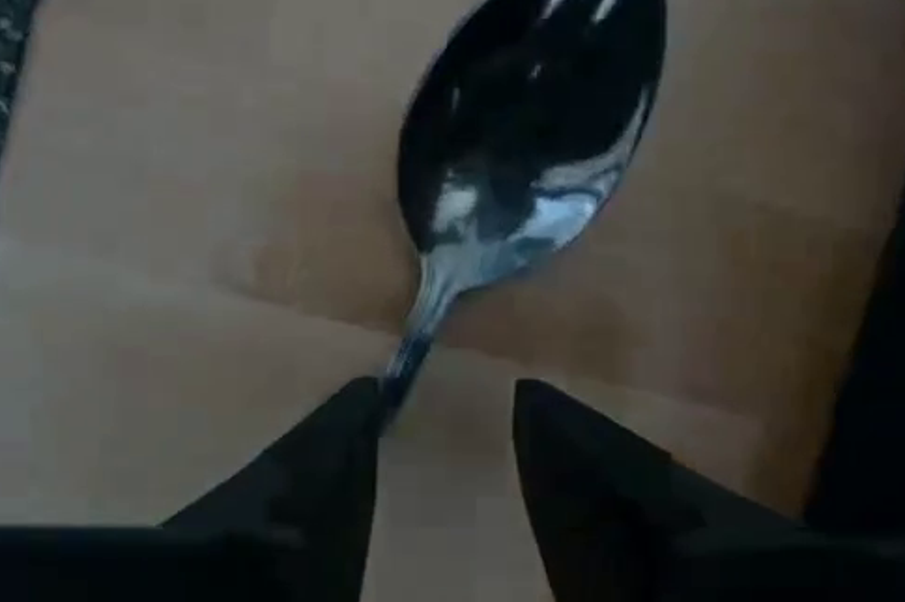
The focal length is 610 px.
Sideways move to line up with the spoon at [539, 111], please.
Answer:
1.7 centimeters right, approximately.
Question for the scene: gripper goes 3 centimeters ahead in its facing direction — is the spoon at [539, 111] still beyond it? (yes/no)
Answer:
no
how about the spoon at [539, 111], up or down from the gripper axis in the gripper cam?
Answer:
Up, in the image.
